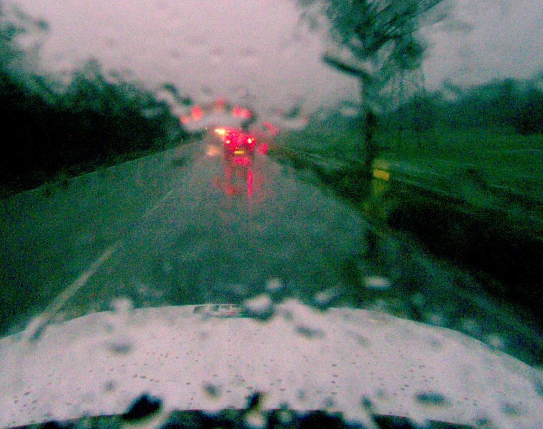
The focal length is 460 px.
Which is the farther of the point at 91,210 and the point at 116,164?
the point at 116,164

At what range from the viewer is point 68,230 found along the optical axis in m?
7.10

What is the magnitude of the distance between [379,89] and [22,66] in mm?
24973

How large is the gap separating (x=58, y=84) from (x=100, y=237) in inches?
1013

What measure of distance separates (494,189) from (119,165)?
18.2 meters

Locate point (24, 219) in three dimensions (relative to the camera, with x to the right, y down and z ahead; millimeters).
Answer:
(-4337, 99, 7817)

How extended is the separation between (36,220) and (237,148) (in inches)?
641

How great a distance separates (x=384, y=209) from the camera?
366 inches

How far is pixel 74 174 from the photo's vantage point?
16169mm

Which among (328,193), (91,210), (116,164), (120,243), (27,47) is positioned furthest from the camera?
(27,47)

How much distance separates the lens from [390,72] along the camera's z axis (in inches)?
669

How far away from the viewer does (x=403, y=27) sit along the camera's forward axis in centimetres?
1647

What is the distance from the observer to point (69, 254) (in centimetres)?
593

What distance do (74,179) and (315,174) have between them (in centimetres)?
840

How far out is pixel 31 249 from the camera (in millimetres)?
6063

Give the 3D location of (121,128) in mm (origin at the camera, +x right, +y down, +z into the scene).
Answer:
(-13964, -7789, 40772)

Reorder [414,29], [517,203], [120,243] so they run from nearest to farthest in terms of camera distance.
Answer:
1. [120,243]
2. [414,29]
3. [517,203]

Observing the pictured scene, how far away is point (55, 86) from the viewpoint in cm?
2807

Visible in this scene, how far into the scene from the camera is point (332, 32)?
16867 mm

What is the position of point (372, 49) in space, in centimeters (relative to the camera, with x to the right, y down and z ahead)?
(377, -609, 1682)

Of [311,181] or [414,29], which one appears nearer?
[311,181]

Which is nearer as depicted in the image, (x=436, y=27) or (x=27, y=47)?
(x=436, y=27)

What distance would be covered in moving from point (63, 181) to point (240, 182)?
35.2 feet
